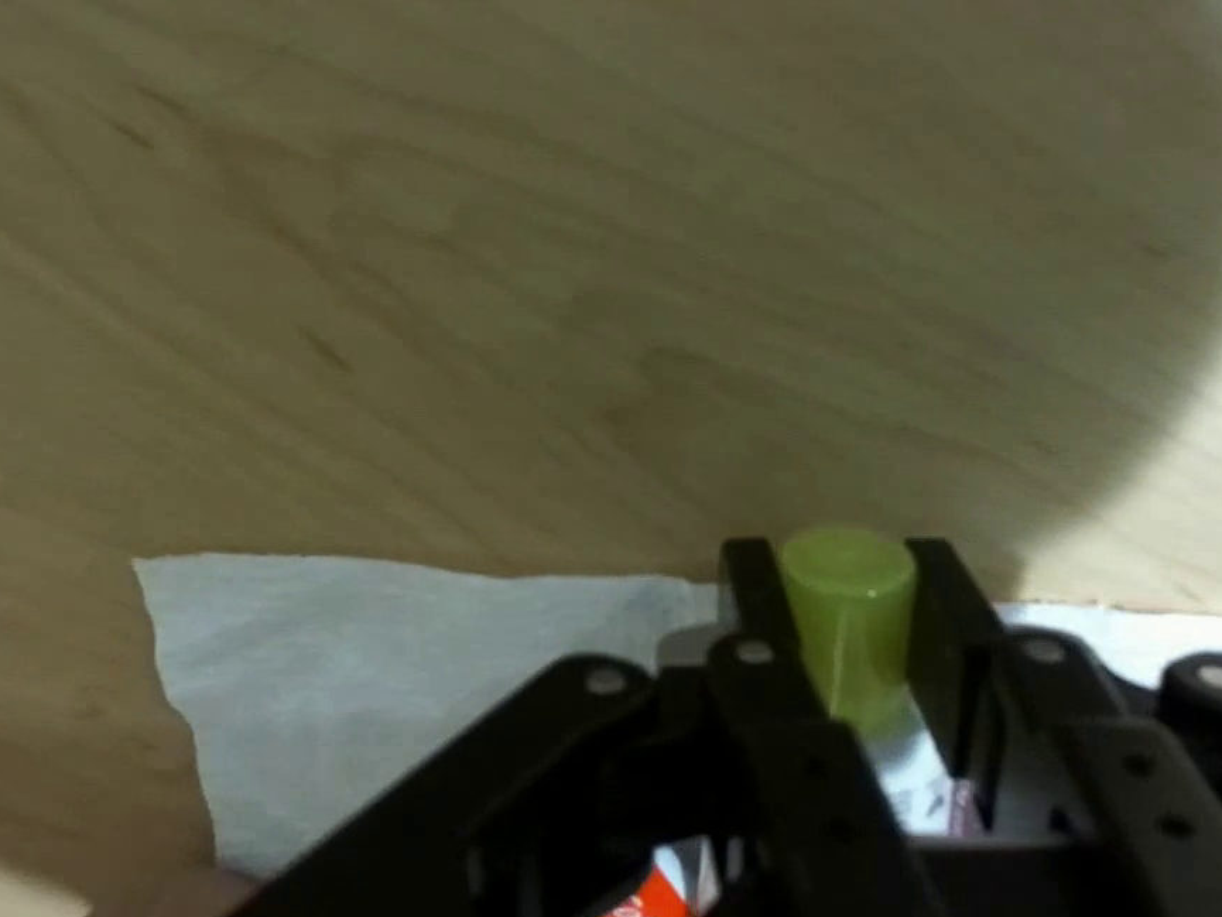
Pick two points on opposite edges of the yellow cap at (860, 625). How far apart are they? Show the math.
Physical span ≈ 3.2 cm
Opposite edges: (837, 525), (884, 728)
Span in pixels = √((884 − 837)² + (728 − 525)²) = 208 px
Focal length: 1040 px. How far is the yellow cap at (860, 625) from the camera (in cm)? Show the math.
Depth = focal length × physical span ÷ span in pixels = 1040 × 3.2 ÷ 208 = 16.0 cm
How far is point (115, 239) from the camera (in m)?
0.162
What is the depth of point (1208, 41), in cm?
13.9
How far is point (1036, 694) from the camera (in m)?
0.119
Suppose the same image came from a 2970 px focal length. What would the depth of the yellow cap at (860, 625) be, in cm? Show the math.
Depth = focal length × physical span ÷ span in pixels = 2970 × 3.2 ÷ 208 = 45.7 cm
